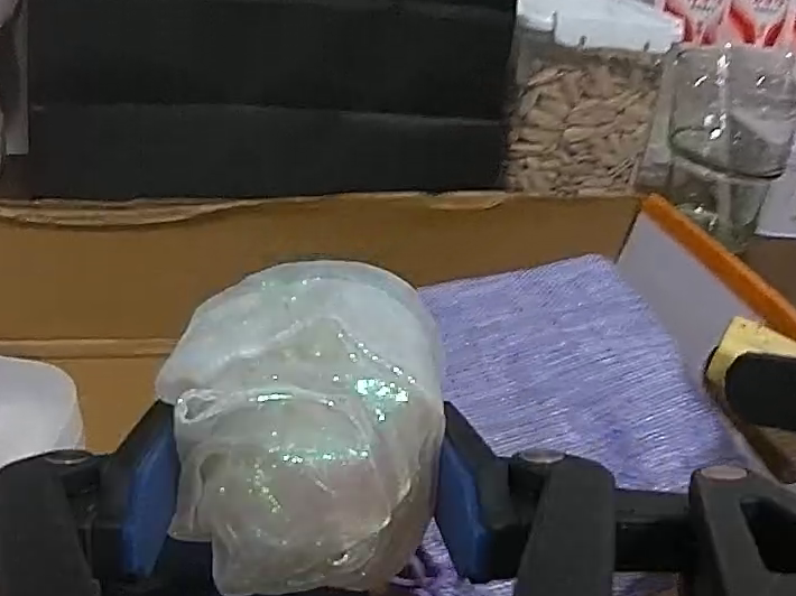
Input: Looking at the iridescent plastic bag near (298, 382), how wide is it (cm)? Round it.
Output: 4 cm
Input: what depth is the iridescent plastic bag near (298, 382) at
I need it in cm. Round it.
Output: 13 cm
